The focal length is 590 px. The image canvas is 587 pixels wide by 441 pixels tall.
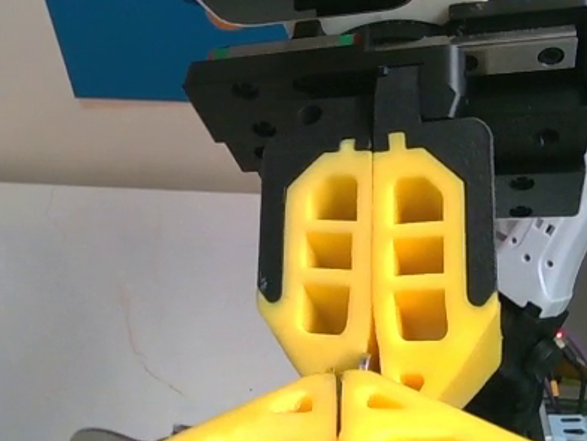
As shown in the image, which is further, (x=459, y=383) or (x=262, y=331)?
(x=262, y=331)

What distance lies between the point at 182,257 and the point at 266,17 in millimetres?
646

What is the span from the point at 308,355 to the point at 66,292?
654mm

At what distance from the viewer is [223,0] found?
0.114m

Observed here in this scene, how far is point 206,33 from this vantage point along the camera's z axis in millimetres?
714

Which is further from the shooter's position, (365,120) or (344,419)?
(365,120)

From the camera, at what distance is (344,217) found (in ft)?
0.445

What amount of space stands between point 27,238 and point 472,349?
776 millimetres

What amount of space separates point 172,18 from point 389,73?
2.079 feet

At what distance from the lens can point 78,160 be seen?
87.9 centimetres

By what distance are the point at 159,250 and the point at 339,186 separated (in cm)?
65.3

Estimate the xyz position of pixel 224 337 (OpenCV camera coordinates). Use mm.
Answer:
(-74, 126, 654)

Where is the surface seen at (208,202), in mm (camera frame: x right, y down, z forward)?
(-117, -26, 824)

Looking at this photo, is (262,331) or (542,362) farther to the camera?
(262,331)

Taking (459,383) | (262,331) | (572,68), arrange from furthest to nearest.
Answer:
(262,331) → (572,68) → (459,383)

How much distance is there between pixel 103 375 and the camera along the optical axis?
0.627 meters

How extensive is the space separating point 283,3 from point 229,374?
0.544 m

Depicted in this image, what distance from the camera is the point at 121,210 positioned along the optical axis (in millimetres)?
823

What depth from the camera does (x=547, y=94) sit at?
0.139m

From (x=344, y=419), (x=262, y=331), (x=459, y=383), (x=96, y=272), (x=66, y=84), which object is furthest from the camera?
(x=66, y=84)

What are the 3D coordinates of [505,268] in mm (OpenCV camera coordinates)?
(173, 39, 471)

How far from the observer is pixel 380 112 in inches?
5.17

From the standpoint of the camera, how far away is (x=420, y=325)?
12.3 centimetres
